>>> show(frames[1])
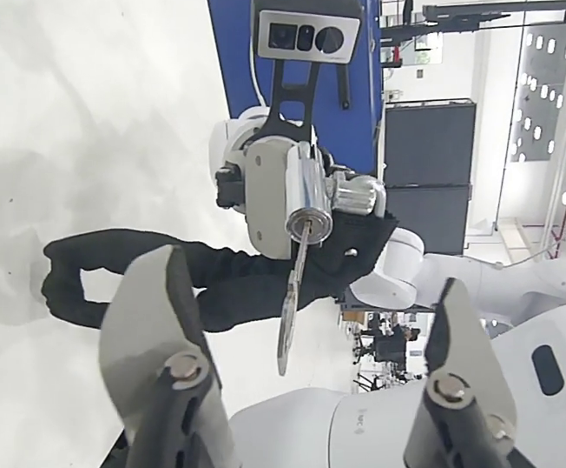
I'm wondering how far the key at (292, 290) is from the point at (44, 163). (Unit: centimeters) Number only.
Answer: 24.5
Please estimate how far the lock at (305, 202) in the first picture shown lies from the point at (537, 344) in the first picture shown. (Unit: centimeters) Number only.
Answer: 38.9
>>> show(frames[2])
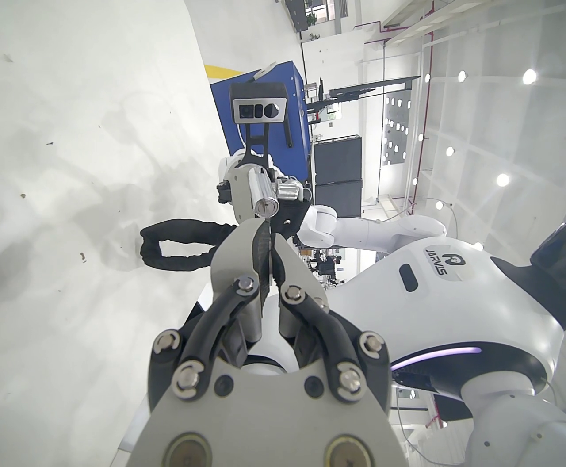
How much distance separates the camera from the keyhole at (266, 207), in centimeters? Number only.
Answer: 16.8
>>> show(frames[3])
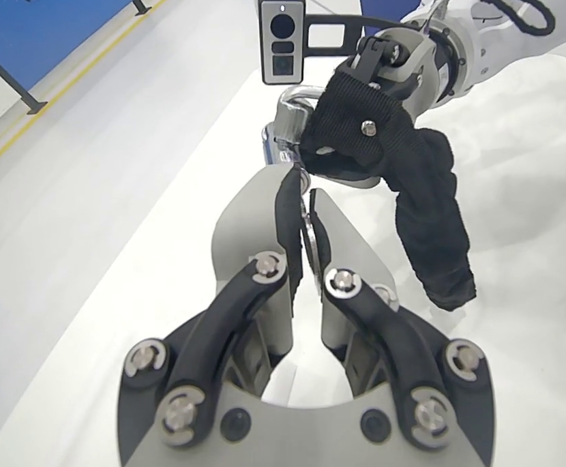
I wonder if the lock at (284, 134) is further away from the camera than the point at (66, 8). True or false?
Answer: false
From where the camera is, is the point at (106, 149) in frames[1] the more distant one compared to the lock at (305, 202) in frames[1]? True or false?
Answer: true
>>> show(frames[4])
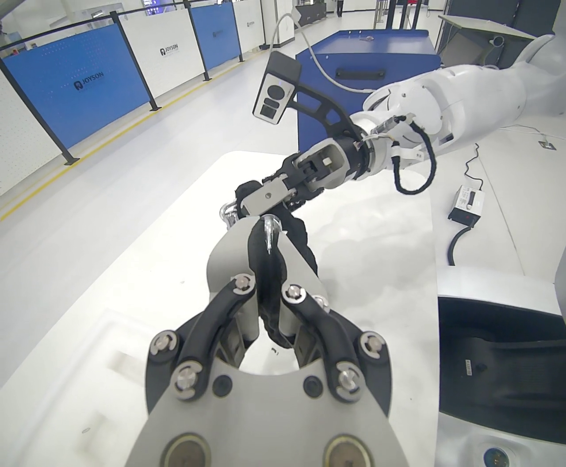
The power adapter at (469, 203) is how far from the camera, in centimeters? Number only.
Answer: 111.9
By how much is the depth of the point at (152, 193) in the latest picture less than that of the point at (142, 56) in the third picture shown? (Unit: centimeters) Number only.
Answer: 78.8
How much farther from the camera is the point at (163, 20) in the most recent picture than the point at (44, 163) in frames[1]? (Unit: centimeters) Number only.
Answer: 243.8
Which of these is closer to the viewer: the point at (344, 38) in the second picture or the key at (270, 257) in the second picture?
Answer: key at (270, 257) in the second picture
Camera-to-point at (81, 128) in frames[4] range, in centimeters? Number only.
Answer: 228.2
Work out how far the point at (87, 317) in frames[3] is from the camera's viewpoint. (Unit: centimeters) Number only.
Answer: 46.3
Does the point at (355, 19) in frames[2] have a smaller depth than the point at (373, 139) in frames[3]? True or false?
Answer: false
